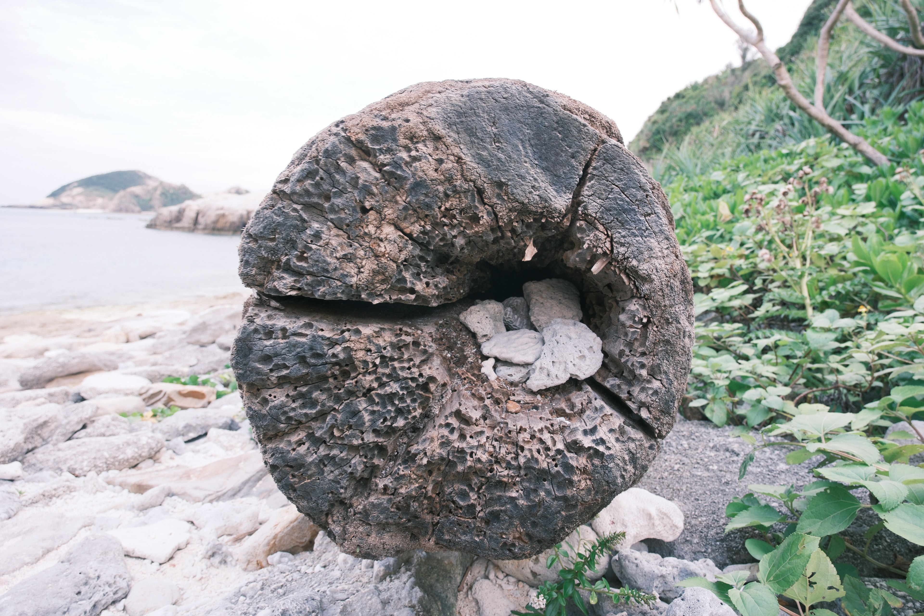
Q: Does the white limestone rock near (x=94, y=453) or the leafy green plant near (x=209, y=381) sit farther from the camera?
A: the leafy green plant
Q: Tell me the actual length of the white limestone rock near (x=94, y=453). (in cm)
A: 42.1 centimetres
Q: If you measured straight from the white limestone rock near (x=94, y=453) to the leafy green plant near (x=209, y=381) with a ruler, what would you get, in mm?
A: 792 millimetres
